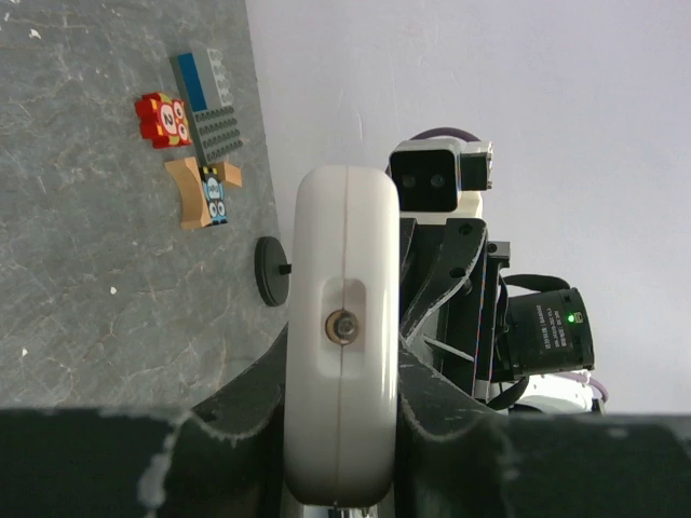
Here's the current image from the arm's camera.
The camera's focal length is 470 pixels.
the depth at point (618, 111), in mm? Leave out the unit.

789

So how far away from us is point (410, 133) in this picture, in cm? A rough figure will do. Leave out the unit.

85

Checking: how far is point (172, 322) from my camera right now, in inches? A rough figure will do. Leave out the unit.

19

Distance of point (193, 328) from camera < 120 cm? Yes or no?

Yes.

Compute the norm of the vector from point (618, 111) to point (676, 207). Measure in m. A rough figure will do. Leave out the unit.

0.19

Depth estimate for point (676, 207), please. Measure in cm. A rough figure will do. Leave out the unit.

79

